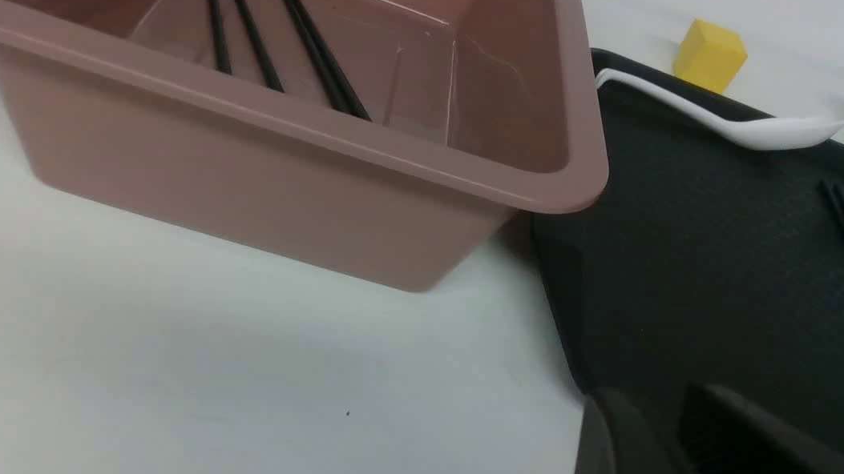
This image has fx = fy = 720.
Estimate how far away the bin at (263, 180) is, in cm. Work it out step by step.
Real size ≈ 20.6 cm
Edges: (14, 127), (602, 127)
Apparent size = 602 - 14 = 588 px
Distance = focal length × real size / apparent size = 720 × 20.6 / 588 = 25.2 cm
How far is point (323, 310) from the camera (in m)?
0.281
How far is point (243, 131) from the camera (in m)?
0.226
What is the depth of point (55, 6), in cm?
29.0
